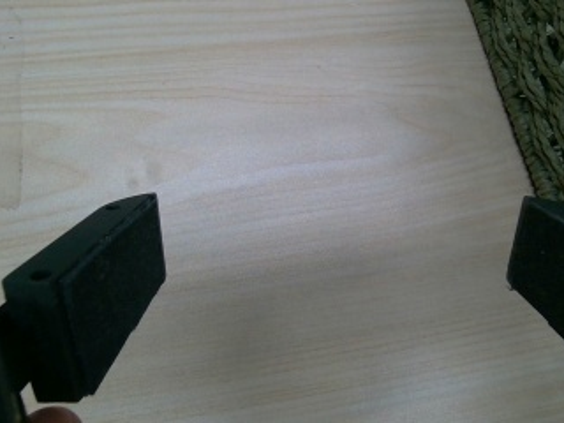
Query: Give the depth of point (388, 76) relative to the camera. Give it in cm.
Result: 16.2
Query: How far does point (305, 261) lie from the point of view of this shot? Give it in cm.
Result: 13.8
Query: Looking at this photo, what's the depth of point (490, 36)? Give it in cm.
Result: 15.9
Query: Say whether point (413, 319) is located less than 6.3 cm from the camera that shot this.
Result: No.
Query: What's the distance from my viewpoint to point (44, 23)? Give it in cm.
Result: 16.4
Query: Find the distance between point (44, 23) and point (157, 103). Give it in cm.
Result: 6.0
